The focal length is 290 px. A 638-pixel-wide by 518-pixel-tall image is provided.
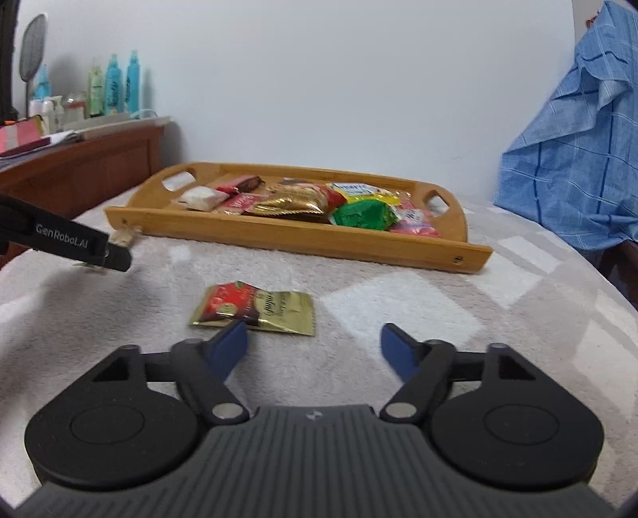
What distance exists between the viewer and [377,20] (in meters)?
0.491

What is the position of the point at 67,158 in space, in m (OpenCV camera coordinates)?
(-0.401, -0.153, 0.337)

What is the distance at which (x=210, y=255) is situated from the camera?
23.7 centimetres

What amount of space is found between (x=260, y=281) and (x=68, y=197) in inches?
16.52

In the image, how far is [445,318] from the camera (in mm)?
185

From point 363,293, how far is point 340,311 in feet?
0.086

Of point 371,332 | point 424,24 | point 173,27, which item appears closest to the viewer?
point 371,332

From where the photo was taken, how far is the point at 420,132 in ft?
1.964

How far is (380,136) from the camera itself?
0.617m

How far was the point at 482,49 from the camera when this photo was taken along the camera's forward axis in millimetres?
476

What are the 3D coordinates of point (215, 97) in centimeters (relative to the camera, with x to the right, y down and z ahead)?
(-24.1, -37.5, 61.7)

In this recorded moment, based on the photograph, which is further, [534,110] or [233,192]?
[534,110]

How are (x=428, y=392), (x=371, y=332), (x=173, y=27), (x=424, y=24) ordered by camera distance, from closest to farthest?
(x=428, y=392) → (x=371, y=332) → (x=424, y=24) → (x=173, y=27)

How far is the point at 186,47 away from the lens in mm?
559

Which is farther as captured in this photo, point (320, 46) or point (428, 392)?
point (320, 46)

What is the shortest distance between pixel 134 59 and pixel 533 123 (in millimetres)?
998

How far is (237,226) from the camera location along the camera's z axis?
242 mm

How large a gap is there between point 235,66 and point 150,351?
2.170ft

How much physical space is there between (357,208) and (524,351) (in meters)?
0.180

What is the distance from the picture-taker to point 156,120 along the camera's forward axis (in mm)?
572

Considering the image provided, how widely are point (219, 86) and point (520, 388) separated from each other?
752mm

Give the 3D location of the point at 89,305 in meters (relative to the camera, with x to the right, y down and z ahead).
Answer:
(-0.166, 0.038, 0.170)
